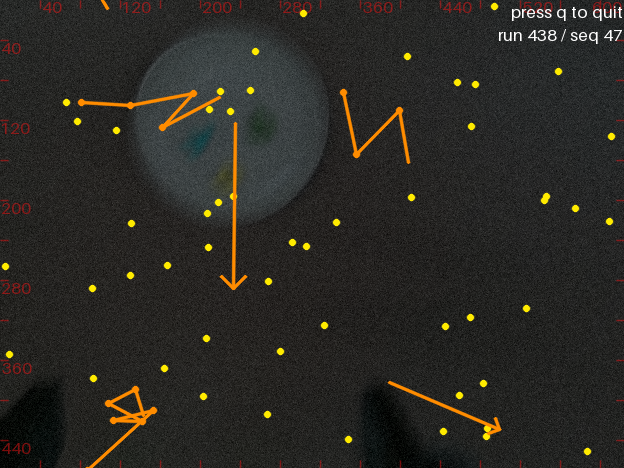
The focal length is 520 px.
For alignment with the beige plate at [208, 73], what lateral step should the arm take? left 3cm
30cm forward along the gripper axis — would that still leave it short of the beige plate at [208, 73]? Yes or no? yes
